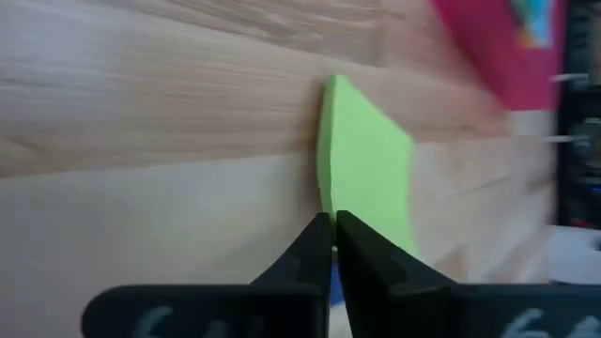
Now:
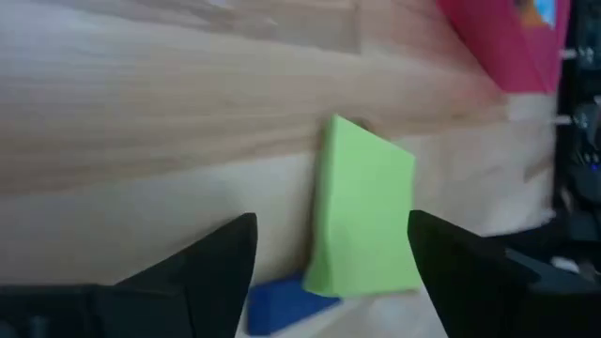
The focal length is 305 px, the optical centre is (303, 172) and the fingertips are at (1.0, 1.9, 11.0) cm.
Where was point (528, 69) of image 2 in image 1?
[527, 85]
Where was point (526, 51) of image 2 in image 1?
[527, 69]
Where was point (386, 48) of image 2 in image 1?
[404, 63]
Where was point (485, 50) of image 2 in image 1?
[489, 68]
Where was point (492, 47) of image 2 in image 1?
[496, 66]
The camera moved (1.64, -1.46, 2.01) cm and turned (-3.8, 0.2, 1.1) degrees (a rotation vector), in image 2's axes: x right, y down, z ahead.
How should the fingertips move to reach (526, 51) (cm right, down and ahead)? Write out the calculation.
In image 1: (527, 69)
Lens distortion: small
Corrected for the turn = (527, 69) rotated by (3.8, -0.2, -1.1) degrees = (529, 42)
Shift in y = 42 - 51 = -9 px, too small to triangulate
Depth by eye ~ 23.4 cm
Right of the camera ~ 17.3 cm
Down from the camera ~ -9.4 cm
From the fingertips = (right, down, depth) - fingertips = (17.3, -9.4, 23.4) - (1.0, 1.9, 11.0) = (16.3, -11.3, 12.4) cm
Between the fingers? no
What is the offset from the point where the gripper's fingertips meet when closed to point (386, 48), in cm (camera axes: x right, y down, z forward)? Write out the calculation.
In image 1: (404, 63)
Lens distortion: small
Corrected for the turn = (404, 63) rotated by (3.8, -0.2, -1.1) degrees = (403, 38)
Shift in x = 403 - 386 = 17 px
Pixels from centre = 403 - 303 = 100 px
Depth = (focal length * move right - pixels from centre * move ahead) / shift = (305 * 1.64 - 100 * 2.01) / 17 = (500.2 - 201) / 17 = 299.2 / 17 = 17.6 cm
Right of the camera = (x - centre x) * depth / focal length = (386 - 303) * 17.6 / 305 = 4.8 cm
Down from the camera = (y - centre y) * depth / focal length = (48 - 172) * 17.6 / 305 = -7.2 cm
From the fingertips = (right, down, depth) - fingertips = (4.8, -7.2, 17.6) - (1.0, 1.9, 11.0) = (3.8, -9.1, 6.6) cm
Between the fingers? no
